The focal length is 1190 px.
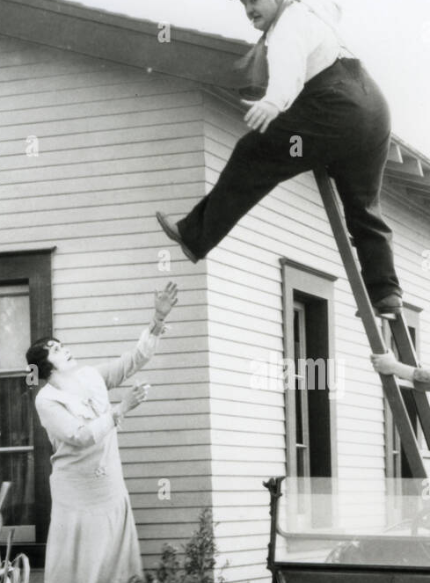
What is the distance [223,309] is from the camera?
683 centimetres

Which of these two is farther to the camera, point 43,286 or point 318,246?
point 318,246

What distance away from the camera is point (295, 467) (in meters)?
7.67

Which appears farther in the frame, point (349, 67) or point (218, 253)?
point (218, 253)

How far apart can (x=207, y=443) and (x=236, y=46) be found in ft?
6.93

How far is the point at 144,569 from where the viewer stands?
6.53m

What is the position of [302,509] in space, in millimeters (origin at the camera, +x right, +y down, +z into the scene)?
(382, 961, 5172)

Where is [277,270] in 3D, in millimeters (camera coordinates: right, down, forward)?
(400, -134, 7637)

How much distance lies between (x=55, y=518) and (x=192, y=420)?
92cm

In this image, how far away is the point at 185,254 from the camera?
6.00m

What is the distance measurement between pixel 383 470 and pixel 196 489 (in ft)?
9.50

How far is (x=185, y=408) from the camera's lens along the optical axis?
658cm

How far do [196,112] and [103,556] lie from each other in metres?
2.51

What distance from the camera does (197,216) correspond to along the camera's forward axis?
5.92 metres

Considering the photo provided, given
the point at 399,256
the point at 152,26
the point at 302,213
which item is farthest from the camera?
the point at 399,256

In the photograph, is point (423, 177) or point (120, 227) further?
point (423, 177)

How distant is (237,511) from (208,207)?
1888 mm

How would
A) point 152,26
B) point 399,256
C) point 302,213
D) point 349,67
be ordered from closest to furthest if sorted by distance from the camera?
1. point 349,67
2. point 152,26
3. point 302,213
4. point 399,256

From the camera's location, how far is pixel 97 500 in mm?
6191

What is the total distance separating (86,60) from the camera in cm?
703

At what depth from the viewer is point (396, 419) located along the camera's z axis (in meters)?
5.38

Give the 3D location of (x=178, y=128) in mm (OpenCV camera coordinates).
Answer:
(-198, -908, 6831)

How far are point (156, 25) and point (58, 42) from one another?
0.62 m
